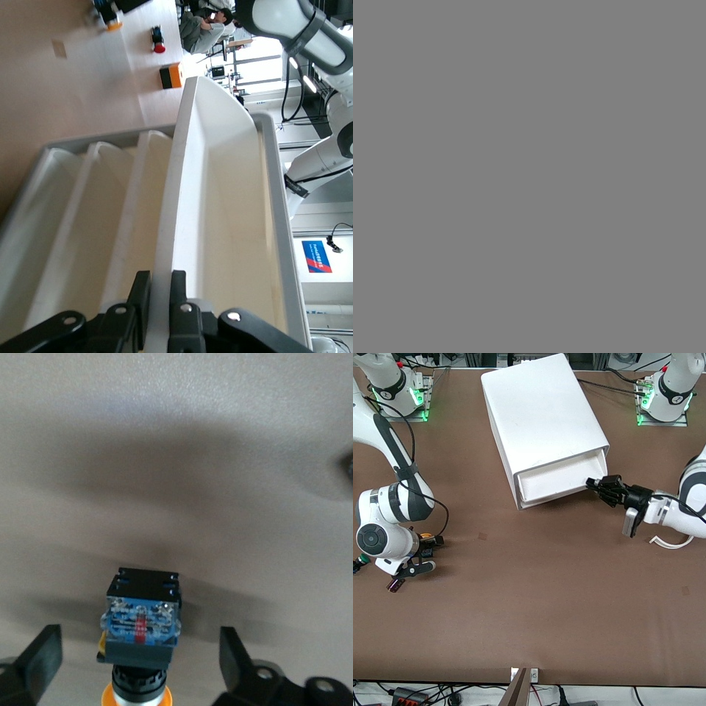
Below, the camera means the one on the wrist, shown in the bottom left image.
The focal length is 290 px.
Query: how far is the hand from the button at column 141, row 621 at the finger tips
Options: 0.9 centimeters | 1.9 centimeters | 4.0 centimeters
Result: 4.0 centimeters
